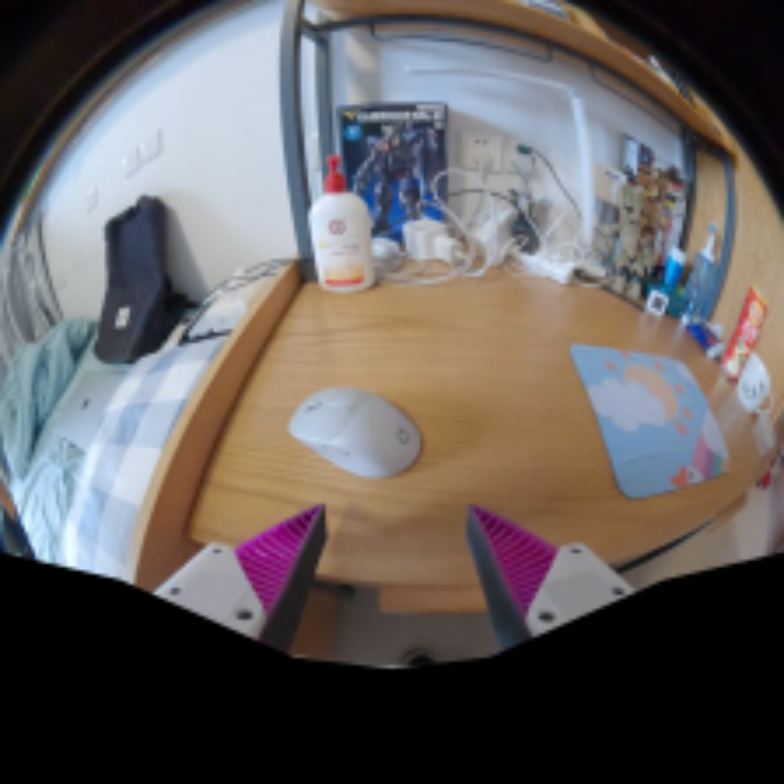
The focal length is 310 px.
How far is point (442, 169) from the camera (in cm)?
43.1
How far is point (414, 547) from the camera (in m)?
0.196
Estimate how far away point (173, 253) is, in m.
0.634
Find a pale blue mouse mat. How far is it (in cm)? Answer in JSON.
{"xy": [652, 414], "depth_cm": 25.6}
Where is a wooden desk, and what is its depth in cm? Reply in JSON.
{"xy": [474, 369], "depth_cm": 31.6}
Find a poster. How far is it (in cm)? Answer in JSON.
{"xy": [393, 152], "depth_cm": 41.1}
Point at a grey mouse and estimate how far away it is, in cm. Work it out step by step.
Location: (355, 432)
Edges: (337, 462), (380, 398)
Apparent size = sqrt((380 - 337)^2 + (462 - 398)^2) = 77 px
True size ≈ 6.1 cm
Depth = focal length * true size / apparent size = 310 * 6.1 / 77 = 24.6 cm
